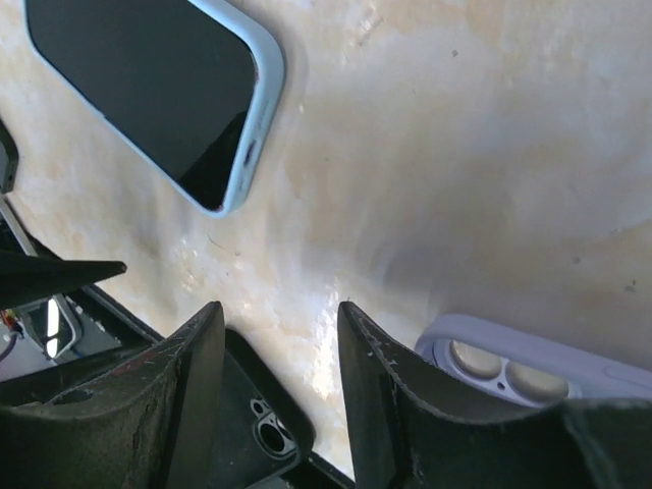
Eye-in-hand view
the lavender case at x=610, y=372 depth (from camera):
11 centimetres.
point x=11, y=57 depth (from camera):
25 centimetres.
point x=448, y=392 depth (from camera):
8 centimetres.
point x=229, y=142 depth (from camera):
15 centimetres.
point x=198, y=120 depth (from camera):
16 centimetres.
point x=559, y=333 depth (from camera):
12 centimetres.
